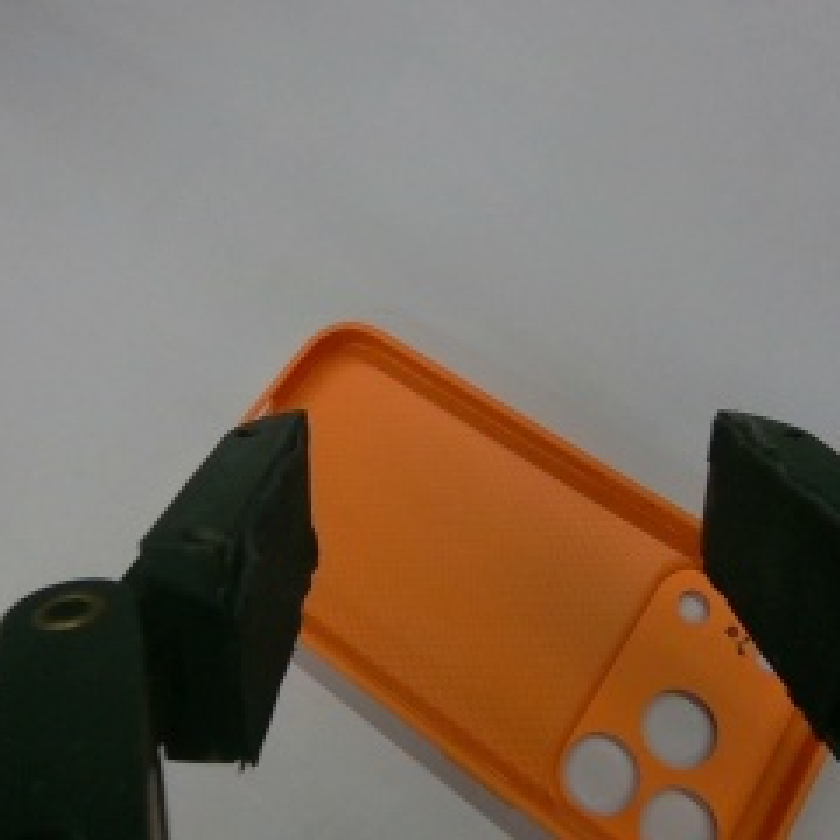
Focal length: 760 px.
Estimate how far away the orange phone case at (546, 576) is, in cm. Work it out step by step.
Physical size ≈ 7.5 cm
Edges: (439, 746), (612, 474)
Size in the image = √((612 − 439)² + (746 − 474)²) = 322 px
Distance = focal length × physical size ÷ size in the image = 760 × 7.5 ÷ 322 = 17.7 cm
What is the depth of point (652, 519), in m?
0.185
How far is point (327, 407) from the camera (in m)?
0.203
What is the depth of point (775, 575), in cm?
8.6
